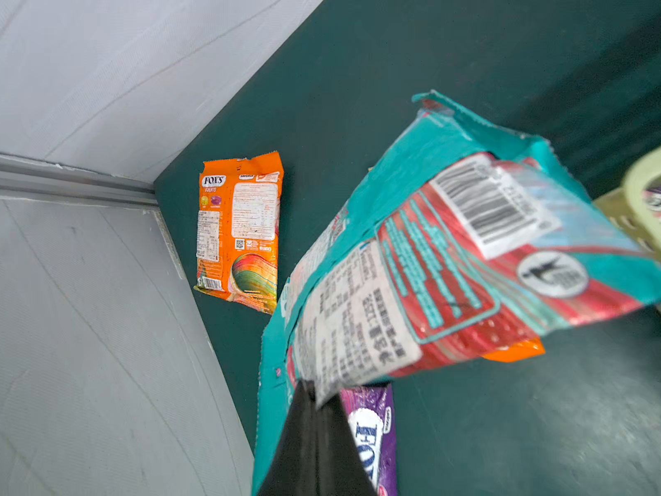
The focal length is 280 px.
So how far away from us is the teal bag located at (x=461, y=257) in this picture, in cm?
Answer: Depth: 6.4 cm.
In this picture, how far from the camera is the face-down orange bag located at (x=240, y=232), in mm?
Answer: I'd estimate 327 mm.
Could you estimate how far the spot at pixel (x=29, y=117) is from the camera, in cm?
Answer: Looks like 24.3 cm.
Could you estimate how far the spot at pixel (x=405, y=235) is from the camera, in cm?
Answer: Its depth is about 7.6 cm.
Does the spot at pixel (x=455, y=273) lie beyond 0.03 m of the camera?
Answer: Yep
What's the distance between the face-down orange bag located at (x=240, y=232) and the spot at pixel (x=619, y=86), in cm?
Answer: Around 35.4 cm, point to point.
